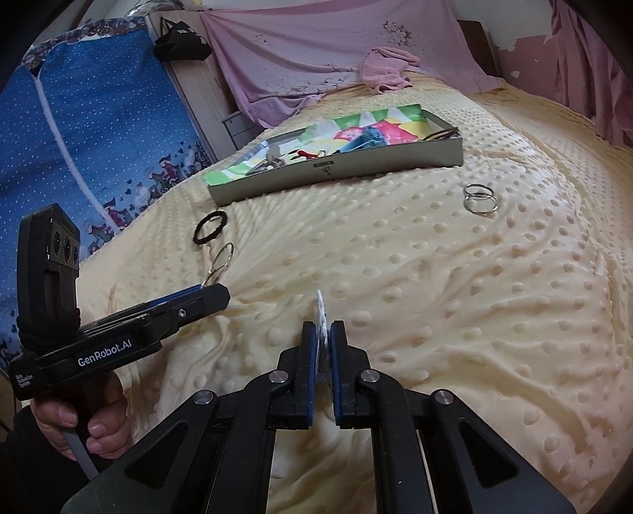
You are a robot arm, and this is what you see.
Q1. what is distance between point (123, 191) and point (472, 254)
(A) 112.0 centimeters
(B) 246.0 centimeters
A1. A

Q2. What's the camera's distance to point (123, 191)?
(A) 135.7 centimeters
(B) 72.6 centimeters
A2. B

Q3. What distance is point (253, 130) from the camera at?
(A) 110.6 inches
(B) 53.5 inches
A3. B

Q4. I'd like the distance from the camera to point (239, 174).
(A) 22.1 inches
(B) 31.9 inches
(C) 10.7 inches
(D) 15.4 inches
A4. D

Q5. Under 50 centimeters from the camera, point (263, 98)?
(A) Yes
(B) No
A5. B

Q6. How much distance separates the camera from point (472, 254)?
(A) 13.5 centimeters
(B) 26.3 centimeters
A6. A

